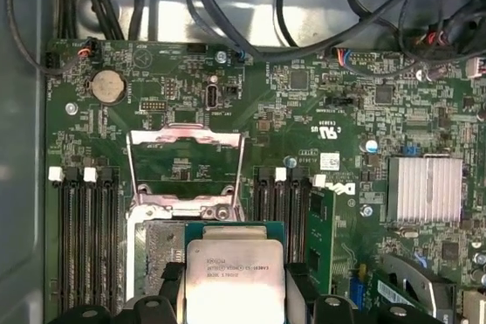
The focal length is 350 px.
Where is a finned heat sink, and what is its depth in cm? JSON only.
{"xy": [425, 189], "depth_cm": 22.3}
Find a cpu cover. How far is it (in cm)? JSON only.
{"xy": [187, 134], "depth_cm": 22.1}
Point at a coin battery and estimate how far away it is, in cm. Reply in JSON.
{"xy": [108, 86], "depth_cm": 21.5}
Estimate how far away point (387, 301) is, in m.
0.19
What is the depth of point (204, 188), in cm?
22.6
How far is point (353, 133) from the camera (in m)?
0.23
